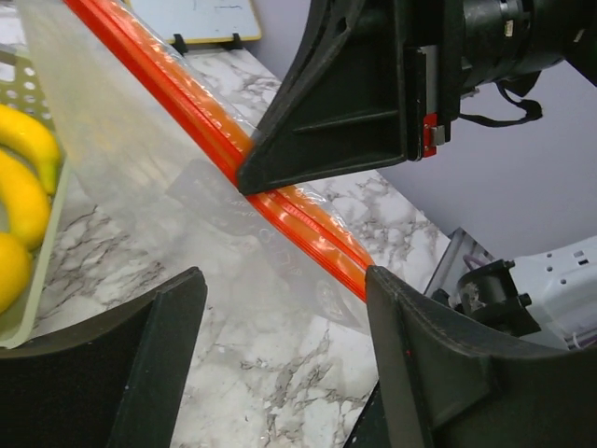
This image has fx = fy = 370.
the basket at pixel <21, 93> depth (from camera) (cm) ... 36.2
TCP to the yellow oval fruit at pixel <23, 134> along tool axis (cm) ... 21.2
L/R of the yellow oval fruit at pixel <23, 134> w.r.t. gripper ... left
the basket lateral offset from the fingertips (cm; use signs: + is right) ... -27.0
